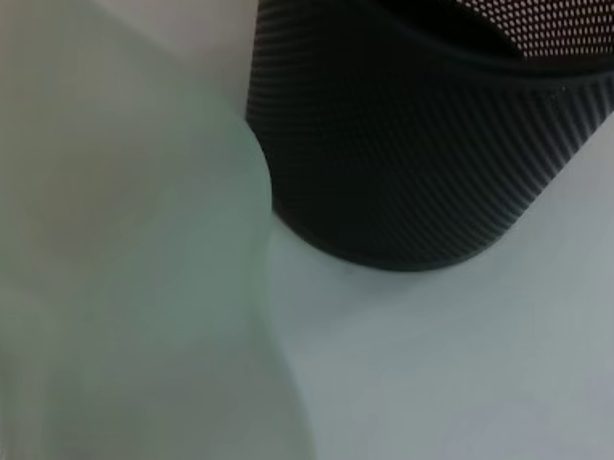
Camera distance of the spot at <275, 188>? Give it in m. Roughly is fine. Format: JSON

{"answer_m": 0.24}

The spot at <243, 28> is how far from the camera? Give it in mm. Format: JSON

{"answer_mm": 272}

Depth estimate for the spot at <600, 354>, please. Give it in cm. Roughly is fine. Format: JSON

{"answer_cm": 25}

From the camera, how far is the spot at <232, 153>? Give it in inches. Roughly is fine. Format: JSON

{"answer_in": 8}

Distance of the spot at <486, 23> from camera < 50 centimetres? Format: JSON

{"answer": true}

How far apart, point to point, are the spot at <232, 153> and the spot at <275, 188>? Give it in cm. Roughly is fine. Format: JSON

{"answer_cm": 4}

